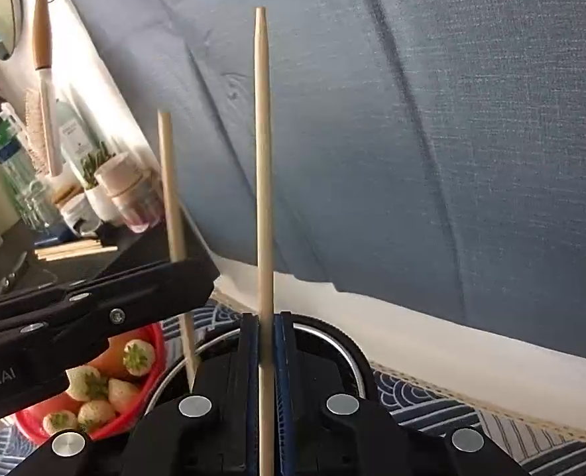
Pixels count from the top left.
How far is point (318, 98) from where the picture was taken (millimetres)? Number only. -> 255
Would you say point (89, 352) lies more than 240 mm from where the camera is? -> no
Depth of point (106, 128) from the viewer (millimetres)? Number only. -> 551
